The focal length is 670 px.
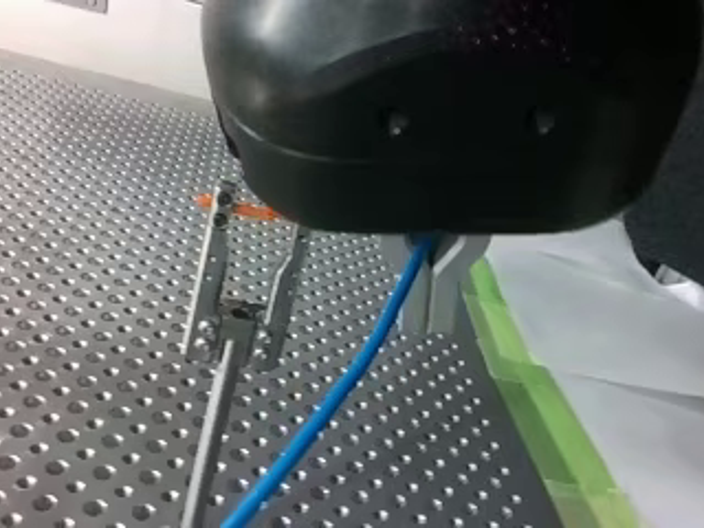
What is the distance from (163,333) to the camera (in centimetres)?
40.7

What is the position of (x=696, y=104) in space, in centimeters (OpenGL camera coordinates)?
(41.3, 19.1, -79.6)

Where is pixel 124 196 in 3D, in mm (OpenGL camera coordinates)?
(-182, 54, -546)

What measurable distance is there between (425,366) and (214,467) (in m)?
0.223

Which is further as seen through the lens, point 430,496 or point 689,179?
point 689,179

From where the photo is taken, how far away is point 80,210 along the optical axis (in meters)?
0.507

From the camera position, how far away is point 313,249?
553 millimetres

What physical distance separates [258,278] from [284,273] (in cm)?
28.0

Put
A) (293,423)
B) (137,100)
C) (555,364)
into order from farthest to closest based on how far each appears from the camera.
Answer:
(137,100) → (555,364) → (293,423)

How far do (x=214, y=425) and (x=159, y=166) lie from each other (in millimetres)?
421

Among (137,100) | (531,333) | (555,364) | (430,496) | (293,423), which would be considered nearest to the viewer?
(430,496)

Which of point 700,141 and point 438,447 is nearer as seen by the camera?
point 438,447

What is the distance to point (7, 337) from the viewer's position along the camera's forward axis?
0.366m

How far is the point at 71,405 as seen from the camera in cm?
33.7

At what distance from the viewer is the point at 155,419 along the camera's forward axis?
0.346 m

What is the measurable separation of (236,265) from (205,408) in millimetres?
160

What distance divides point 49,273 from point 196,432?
16.1 centimetres

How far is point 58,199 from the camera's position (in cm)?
51.5

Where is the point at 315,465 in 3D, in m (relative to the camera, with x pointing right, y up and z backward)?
(-0.019, -0.105, -0.348)

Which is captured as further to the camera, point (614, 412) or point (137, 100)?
point (137, 100)

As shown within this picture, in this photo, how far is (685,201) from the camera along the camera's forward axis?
31.52 inches

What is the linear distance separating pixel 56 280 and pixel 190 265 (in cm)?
9.2

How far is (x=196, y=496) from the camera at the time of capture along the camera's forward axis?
0.847 ft
